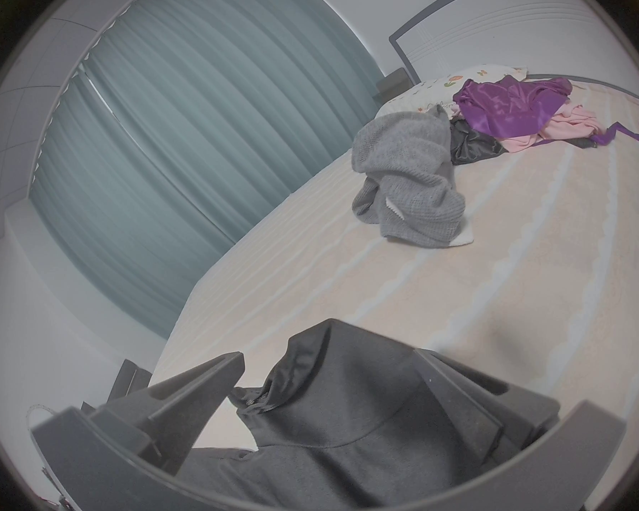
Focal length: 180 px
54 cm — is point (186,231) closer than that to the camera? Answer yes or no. No
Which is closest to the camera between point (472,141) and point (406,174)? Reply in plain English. point (406,174)
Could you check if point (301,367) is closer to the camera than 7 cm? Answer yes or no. No
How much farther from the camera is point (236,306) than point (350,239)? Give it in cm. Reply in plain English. Around 10.4 cm deeper.
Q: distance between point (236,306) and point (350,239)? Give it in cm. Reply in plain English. 30.2 cm
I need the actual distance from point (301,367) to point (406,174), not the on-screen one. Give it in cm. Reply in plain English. Approximately 22.5 cm.
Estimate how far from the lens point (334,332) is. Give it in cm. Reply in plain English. Depth: 17.6 cm.
